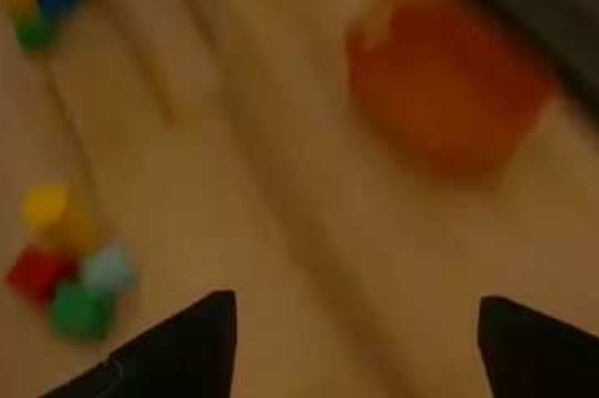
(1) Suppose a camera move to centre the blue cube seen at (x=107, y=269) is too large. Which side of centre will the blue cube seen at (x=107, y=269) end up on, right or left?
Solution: Right.
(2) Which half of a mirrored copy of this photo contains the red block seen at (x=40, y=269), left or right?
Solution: Right.
